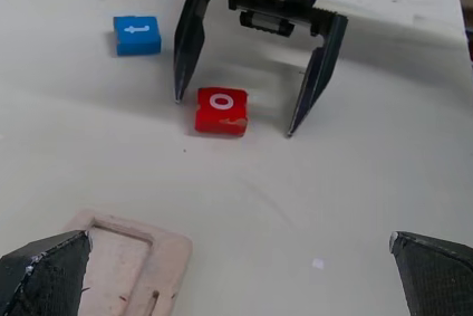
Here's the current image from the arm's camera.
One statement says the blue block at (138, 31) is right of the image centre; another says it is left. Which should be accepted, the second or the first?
the second

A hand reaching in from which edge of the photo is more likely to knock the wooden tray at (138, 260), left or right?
left

